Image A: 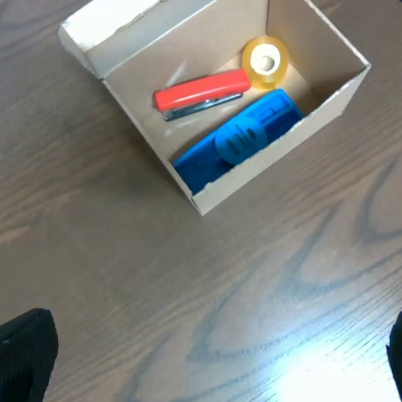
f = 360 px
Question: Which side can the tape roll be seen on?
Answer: right

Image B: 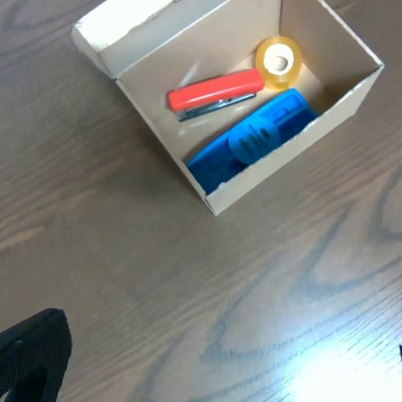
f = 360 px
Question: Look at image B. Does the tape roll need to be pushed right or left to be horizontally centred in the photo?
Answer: left

